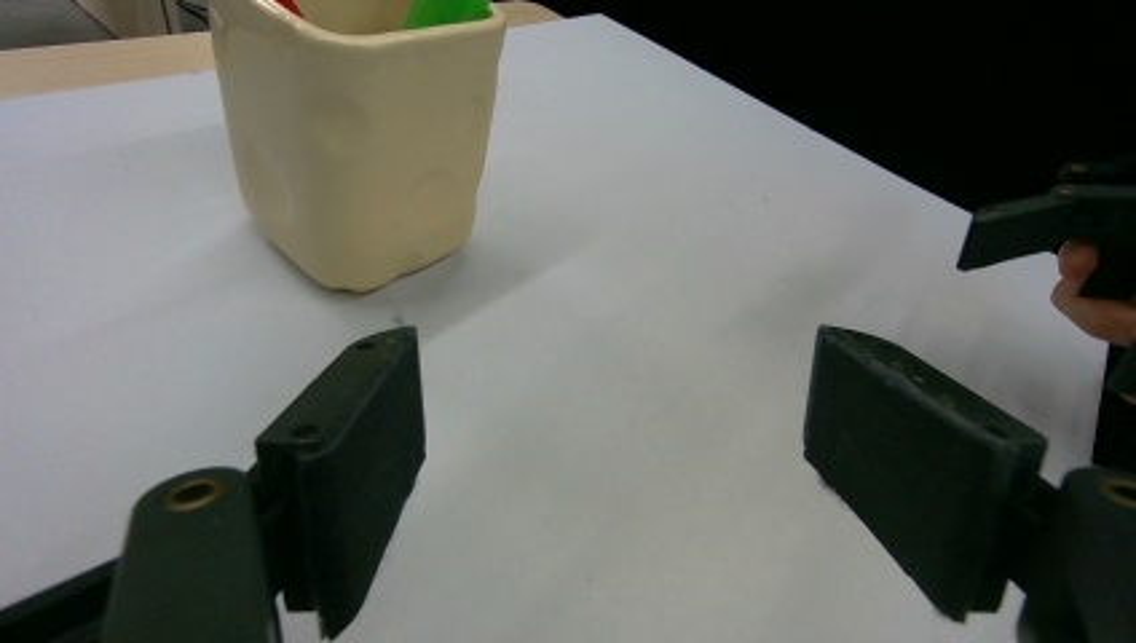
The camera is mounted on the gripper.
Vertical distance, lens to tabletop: 18.8 centimetres
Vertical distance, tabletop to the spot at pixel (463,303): 0.0 centimetres
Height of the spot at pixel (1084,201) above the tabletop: 11.3 centimetres
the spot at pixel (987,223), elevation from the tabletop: 9.8 centimetres
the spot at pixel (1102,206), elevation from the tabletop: 11.4 centimetres
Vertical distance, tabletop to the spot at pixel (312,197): 5.2 centimetres
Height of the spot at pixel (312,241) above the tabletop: 2.9 centimetres
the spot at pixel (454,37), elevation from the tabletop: 11.2 centimetres
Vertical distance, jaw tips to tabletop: 10.7 centimetres
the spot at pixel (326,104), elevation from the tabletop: 9.2 centimetres
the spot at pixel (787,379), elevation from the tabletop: 0.0 centimetres
